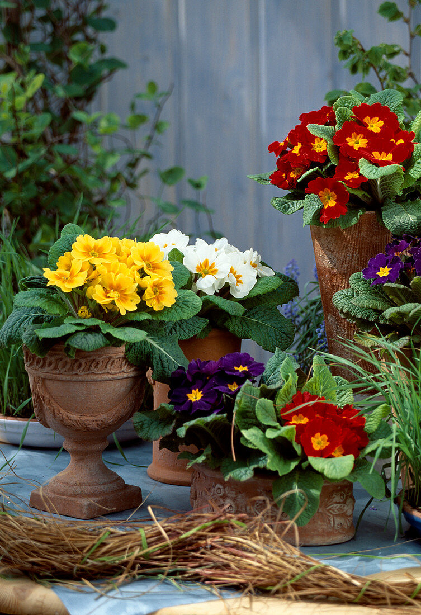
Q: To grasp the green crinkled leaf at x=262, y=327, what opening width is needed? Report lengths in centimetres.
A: That'd be about 5.2 centimetres.
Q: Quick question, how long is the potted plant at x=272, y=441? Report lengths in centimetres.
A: 27.6 centimetres.
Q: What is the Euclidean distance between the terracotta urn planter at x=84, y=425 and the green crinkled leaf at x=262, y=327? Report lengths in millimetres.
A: The distance is about 278 millimetres.
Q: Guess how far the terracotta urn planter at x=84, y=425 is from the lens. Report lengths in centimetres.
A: The camera is 112.2 centimetres from the terracotta urn planter at x=84, y=425.
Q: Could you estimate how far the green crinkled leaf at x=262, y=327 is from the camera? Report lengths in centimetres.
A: Looks like 126.5 centimetres.
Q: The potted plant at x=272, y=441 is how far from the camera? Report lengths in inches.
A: Approximately 41.1 inches.
